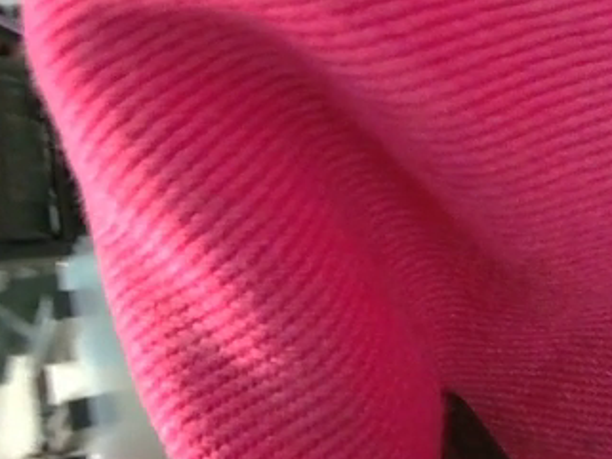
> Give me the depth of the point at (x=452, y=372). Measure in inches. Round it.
about 4 inches
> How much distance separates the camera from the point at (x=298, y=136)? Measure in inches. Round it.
about 3 inches
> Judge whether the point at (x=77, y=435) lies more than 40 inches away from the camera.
no
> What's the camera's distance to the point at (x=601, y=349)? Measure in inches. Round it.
about 4 inches
